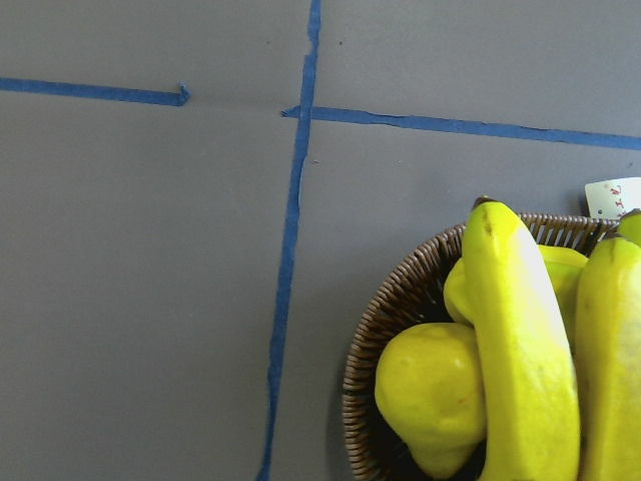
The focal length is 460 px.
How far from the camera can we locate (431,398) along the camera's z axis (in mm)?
237

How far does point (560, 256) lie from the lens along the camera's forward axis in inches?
10.91

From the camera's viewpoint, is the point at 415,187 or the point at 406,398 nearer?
the point at 406,398

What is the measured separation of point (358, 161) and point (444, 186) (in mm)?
65

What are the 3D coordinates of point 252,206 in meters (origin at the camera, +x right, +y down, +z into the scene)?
(-0.050, -0.023, 0.333)

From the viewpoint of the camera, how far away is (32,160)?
13.21 inches

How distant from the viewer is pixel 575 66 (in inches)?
13.91

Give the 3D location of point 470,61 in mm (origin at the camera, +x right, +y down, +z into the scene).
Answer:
(113, -135, 352)

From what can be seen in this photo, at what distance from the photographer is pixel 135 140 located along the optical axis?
339mm

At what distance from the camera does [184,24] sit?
35.3cm

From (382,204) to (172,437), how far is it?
0.705 ft

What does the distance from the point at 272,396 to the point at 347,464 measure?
67mm

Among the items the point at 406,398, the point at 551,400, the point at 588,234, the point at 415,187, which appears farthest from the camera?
the point at 415,187

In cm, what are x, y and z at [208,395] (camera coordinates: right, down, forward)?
(-7.7, 10.6, 31.5)

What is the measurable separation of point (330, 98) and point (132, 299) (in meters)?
0.203

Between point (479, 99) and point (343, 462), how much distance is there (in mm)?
277

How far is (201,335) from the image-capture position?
0.320 metres

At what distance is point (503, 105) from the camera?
348mm

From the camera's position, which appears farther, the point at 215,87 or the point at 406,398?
the point at 215,87

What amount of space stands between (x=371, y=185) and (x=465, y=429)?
174 millimetres

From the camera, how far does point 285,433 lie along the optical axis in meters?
0.312

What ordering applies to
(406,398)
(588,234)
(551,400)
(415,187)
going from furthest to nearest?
(415,187) > (588,234) > (406,398) > (551,400)
